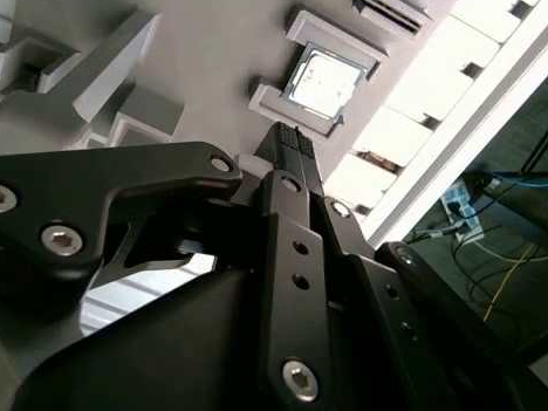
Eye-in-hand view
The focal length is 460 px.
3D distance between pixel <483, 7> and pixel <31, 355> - 280mm
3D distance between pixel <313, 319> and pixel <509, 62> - 259mm
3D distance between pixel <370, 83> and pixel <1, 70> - 208mm
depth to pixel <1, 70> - 240mm
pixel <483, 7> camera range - 259mm
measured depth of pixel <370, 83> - 277mm
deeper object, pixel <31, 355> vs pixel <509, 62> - pixel <509, 62>
